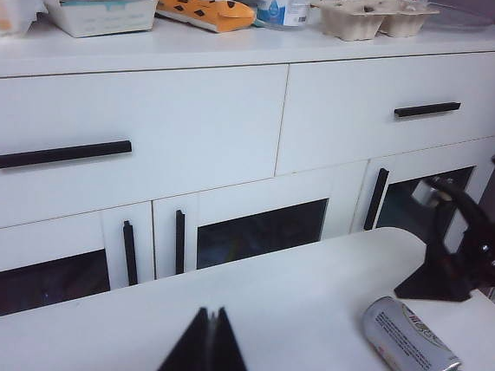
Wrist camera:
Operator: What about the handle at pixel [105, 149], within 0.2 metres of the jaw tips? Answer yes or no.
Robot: No
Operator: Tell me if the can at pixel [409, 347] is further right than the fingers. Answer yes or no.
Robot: Yes
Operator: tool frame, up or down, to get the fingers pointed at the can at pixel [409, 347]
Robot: Down
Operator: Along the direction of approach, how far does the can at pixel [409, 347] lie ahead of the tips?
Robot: Around 234 millimetres
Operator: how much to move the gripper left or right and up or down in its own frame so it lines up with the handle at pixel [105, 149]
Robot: 174 millimetres left; 142 millimetres down
